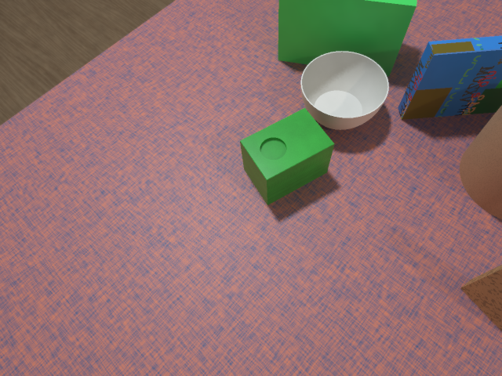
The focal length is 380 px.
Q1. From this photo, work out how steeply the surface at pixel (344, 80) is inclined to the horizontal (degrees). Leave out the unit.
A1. 59

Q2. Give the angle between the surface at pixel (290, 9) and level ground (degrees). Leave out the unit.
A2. 90

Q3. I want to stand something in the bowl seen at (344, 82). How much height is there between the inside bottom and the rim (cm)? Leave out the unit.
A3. 4.5

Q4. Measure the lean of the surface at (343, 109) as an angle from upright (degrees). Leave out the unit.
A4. 90

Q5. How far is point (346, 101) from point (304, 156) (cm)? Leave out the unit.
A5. 13.6

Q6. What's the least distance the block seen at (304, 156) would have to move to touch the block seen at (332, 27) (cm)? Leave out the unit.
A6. 11.5

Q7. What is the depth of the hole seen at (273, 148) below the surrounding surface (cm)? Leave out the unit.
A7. 0.4

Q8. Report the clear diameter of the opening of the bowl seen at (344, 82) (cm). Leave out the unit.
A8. 9.1

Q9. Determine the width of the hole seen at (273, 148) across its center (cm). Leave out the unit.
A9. 2.6

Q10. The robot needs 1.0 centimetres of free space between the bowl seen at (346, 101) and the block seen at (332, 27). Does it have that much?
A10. yes

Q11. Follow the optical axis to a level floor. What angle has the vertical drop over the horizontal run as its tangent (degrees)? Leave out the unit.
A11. 63

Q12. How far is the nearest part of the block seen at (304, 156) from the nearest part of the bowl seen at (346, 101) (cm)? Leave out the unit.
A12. 1.3

